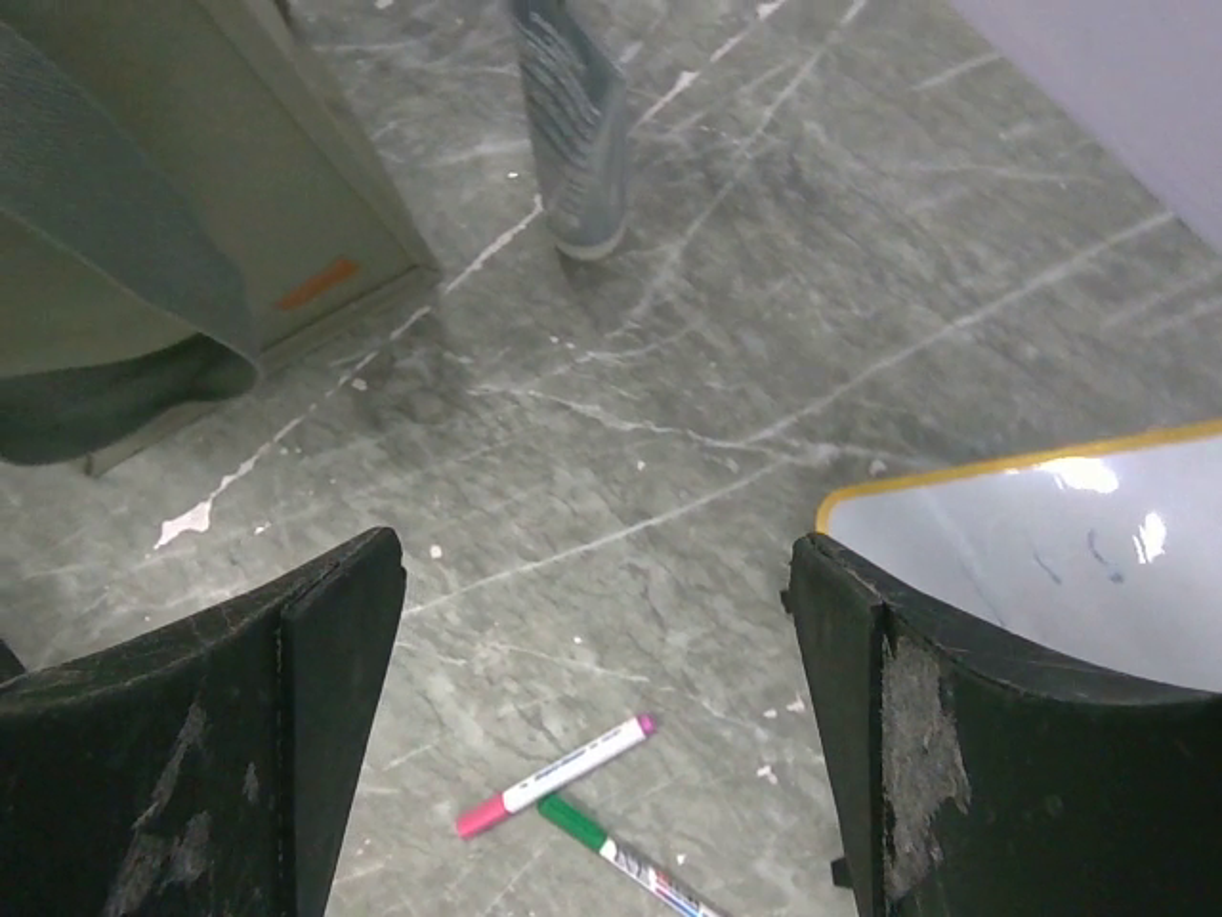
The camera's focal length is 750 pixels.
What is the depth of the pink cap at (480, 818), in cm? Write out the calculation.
Physical size ≈ 2.9 cm
Edges: (457, 832), (503, 805)
Apparent size = sqrt((503 - 457)^2 + (832 - 805)^2) = 53 px
Distance = focal length * physical size / apparent size = 750 * 2.9 / 53 = 41.0 cm
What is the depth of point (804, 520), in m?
0.445
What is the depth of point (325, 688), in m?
0.104
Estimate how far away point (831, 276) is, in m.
0.465
